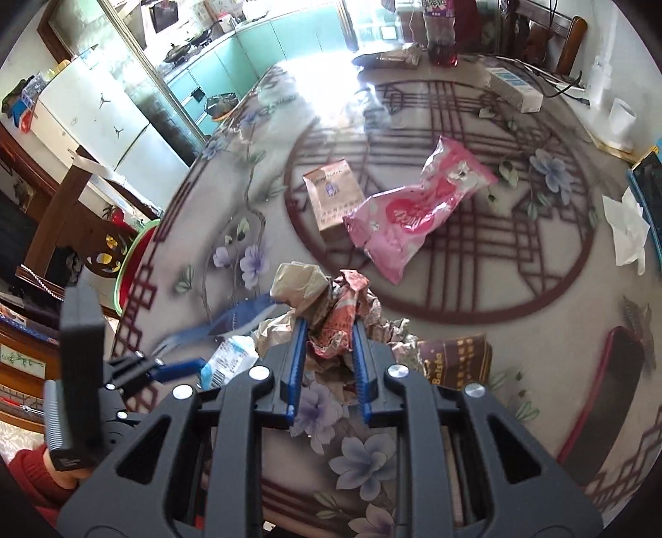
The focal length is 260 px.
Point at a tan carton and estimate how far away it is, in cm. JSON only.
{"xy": [331, 194], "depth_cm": 26.2}
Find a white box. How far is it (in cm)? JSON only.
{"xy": [513, 89], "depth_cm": 26.2}
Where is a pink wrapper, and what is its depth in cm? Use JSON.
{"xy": [413, 206], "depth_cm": 23.3}
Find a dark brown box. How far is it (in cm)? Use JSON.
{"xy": [455, 355], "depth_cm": 15.8}
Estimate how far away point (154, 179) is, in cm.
144.2
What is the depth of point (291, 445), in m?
0.183
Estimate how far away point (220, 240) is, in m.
0.309
